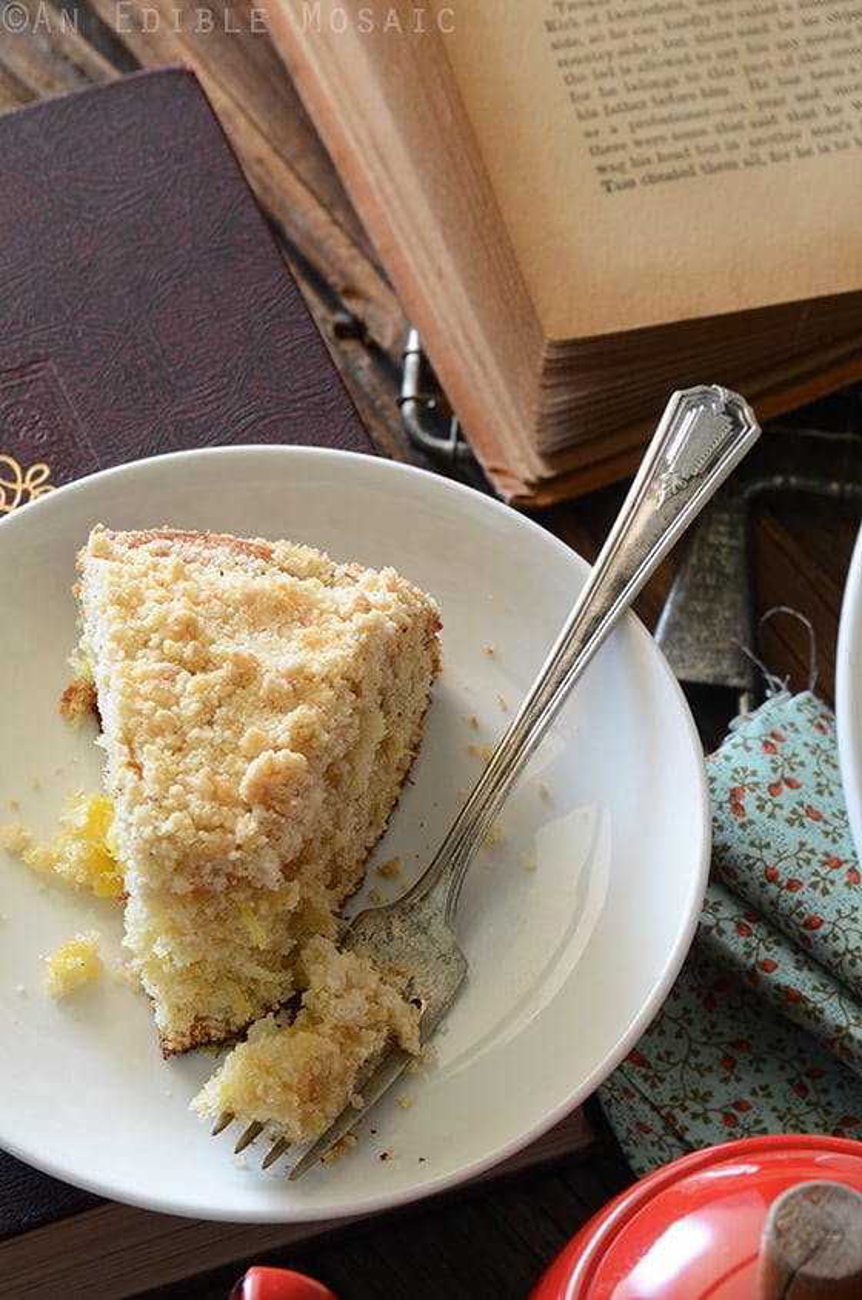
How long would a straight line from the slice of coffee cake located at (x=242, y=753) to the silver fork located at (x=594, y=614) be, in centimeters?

~7.8 centimeters

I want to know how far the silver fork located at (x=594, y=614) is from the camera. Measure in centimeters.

~42.5 centimeters

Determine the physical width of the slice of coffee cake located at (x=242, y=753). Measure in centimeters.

~6.3 centimeters

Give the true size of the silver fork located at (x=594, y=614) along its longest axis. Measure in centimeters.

~17.2 centimeters

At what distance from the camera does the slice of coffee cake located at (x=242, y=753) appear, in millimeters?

~389 millimeters

